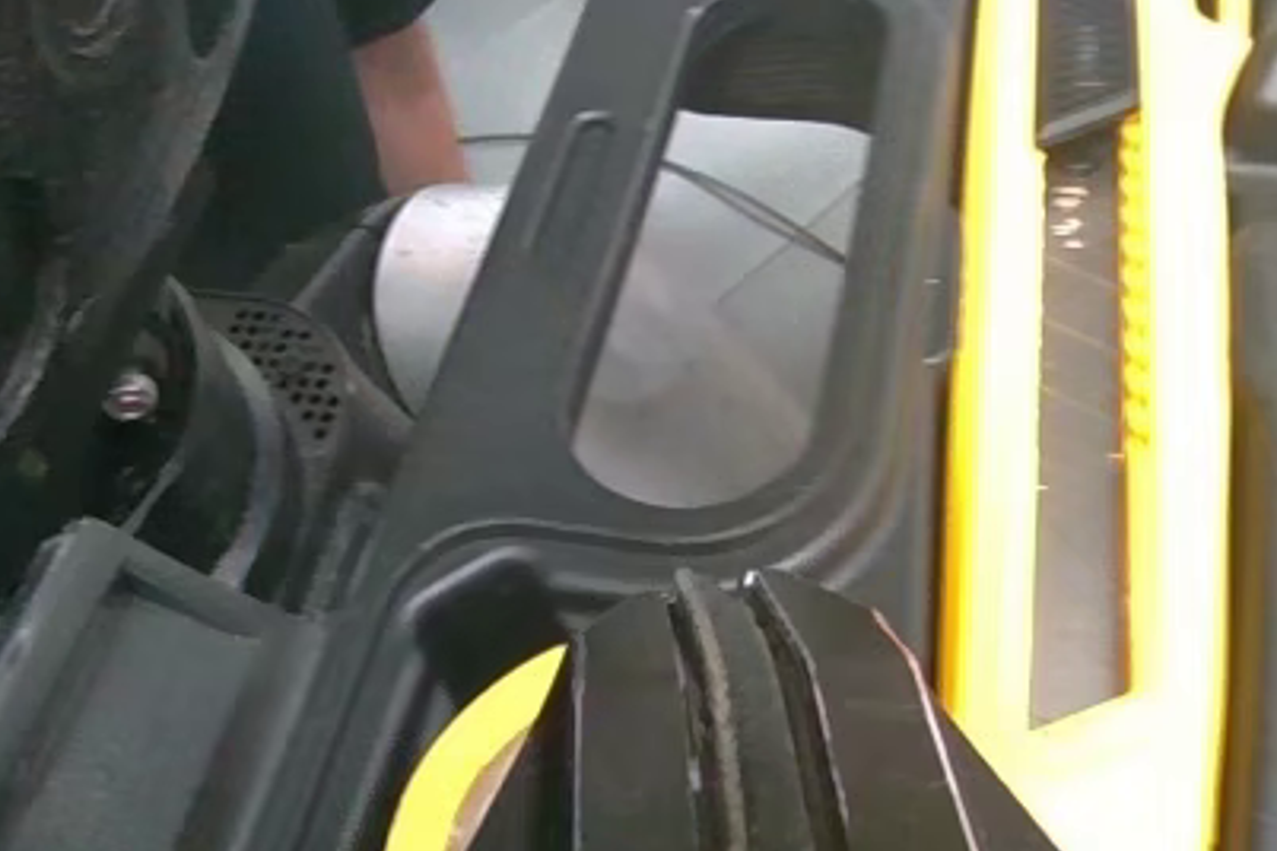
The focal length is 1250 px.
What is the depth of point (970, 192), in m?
0.149
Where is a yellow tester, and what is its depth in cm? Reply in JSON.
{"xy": [1119, 776], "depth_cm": 10.9}
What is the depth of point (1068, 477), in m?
0.128
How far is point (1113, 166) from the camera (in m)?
0.151
